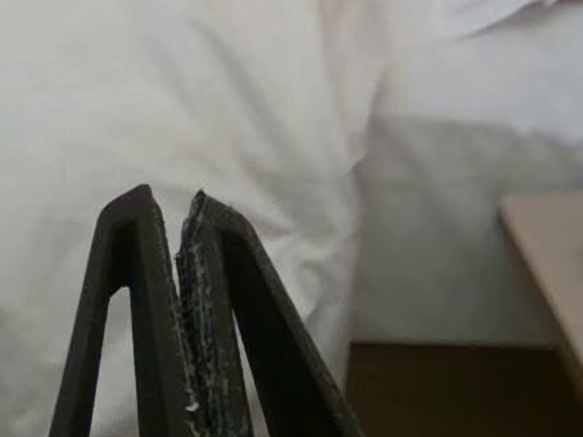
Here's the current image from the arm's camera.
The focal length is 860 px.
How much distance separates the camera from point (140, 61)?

About 66.6 cm

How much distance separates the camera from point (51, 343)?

About 62.6 cm

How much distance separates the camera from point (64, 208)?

About 62.3 cm

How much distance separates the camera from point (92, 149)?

About 63.3 cm

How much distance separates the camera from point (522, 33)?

About 78.5 cm

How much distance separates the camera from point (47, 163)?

About 62.6 cm

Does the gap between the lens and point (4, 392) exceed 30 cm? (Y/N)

Y

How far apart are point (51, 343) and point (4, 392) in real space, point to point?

About 6.2 cm

